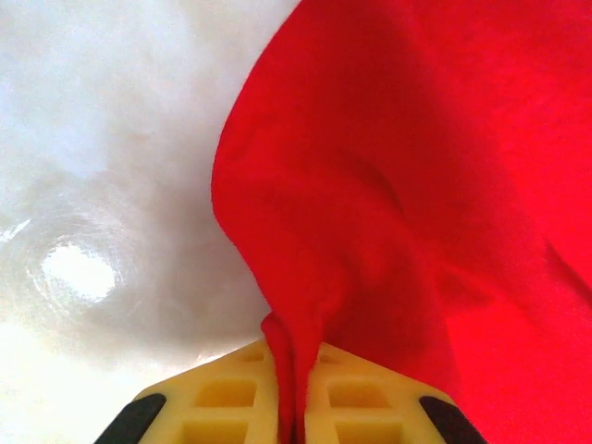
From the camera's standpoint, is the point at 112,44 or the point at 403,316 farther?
the point at 403,316

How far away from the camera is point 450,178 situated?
0.320ft

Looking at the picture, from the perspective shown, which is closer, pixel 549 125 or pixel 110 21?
pixel 110 21

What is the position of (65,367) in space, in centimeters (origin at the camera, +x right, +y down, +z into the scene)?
(-5.9, 3.8, 9.5)

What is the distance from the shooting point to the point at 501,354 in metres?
0.115

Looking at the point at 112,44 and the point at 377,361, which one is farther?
the point at 377,361

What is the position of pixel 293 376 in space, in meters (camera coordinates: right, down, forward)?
(0.001, 0.030, 0.071)

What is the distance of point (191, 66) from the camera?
8.4cm

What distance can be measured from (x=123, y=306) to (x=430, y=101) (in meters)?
0.094

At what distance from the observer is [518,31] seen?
0.302 ft

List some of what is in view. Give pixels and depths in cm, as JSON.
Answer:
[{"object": "red t-shirt", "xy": [407, 185], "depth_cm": 9.8}]

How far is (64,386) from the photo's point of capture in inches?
3.76

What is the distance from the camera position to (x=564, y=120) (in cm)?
10.0

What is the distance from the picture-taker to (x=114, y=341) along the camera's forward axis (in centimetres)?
9.5

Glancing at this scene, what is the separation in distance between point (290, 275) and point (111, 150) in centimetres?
5.3

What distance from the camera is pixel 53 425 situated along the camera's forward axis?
9.7 centimetres

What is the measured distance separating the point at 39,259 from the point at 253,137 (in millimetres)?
60

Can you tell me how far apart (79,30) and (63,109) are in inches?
0.68
